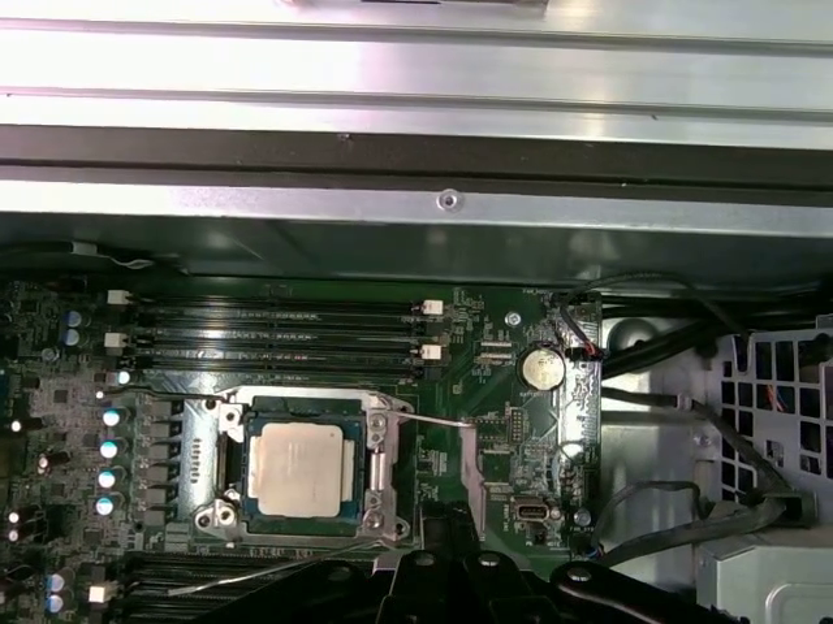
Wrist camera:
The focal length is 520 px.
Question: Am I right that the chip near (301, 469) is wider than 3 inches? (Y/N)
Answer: N

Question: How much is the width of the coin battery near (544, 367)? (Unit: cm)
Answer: About 2.2 centimetres.

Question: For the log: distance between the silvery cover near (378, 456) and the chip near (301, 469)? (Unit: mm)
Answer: About 36 millimetres apart.

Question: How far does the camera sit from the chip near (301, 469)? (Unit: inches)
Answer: Estimated at 9.4 inches.

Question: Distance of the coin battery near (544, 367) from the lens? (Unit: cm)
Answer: Approximately 24.7 centimetres.

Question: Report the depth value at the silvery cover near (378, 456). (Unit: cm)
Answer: Roughly 24.0 centimetres from the viewpoint.

